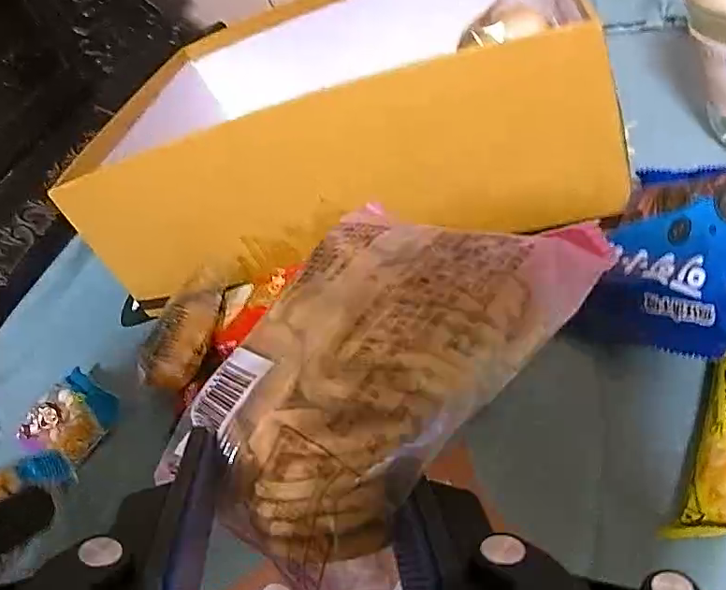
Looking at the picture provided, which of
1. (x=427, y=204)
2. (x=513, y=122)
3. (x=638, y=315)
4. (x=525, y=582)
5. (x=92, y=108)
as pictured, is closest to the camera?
(x=525, y=582)

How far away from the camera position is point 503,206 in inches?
10.80

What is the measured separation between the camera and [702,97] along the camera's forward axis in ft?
1.079

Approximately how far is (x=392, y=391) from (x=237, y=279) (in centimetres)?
26.3

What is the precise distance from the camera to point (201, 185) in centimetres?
29.4

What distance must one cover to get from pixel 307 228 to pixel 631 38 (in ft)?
1.104

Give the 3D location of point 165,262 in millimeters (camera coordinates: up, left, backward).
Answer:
(21, 124, -346)

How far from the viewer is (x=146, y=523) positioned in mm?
81

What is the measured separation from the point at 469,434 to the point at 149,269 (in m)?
0.232

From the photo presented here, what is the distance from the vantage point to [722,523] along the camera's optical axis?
0.151 metres

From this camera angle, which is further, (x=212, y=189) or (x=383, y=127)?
(x=212, y=189)

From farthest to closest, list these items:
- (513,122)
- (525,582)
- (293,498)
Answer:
(513,122) → (293,498) → (525,582)

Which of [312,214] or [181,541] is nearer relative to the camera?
[181,541]

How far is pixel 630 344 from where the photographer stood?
216 mm

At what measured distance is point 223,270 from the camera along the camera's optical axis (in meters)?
0.343

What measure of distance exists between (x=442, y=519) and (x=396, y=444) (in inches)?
0.57

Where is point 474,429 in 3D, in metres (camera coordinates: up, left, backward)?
(-0.057, -0.048, -0.237)

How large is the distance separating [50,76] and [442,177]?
0.503 meters

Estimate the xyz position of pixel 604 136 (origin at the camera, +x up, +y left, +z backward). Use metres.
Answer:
(0.070, -0.110, -0.236)

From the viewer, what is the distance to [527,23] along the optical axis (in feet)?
0.824

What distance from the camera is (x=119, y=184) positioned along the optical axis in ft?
0.992

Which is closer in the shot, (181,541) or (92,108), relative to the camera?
(181,541)

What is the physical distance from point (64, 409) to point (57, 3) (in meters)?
0.465
